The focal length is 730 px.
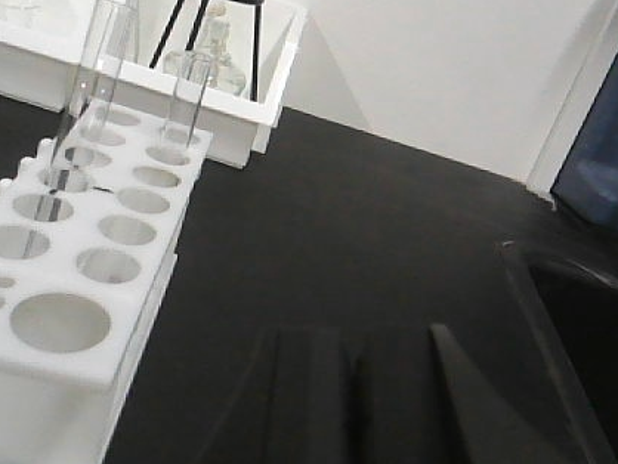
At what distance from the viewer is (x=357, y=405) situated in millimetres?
93

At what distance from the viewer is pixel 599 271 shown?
2.272 ft

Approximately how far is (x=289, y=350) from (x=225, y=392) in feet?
0.979

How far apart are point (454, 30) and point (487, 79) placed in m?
0.068

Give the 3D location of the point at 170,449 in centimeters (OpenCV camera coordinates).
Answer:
(-6.2, 9.9, 34.6)

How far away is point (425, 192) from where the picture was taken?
0.726 meters

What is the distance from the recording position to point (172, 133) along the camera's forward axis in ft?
1.299

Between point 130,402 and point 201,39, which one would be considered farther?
point 201,39

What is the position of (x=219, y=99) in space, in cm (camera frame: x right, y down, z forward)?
(-7.2, -10.7, 59.1)

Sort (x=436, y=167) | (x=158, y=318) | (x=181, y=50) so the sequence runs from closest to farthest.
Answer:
(x=158, y=318)
(x=181, y=50)
(x=436, y=167)

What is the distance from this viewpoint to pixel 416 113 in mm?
827

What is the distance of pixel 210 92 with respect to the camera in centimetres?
59.2

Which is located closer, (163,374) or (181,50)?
(163,374)

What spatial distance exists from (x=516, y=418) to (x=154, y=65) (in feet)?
2.279

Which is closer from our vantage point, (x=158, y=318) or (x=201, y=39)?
(x=158, y=318)

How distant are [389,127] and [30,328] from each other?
63.3 centimetres

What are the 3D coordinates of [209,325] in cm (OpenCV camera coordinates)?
(-5.8, 5.4, 43.4)

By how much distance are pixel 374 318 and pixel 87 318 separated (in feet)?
0.867

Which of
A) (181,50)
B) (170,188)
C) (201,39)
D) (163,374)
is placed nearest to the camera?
(170,188)

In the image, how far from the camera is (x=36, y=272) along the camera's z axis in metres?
0.267

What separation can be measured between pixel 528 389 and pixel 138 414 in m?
0.252

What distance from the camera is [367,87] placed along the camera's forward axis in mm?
817

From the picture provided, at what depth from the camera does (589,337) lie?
688mm
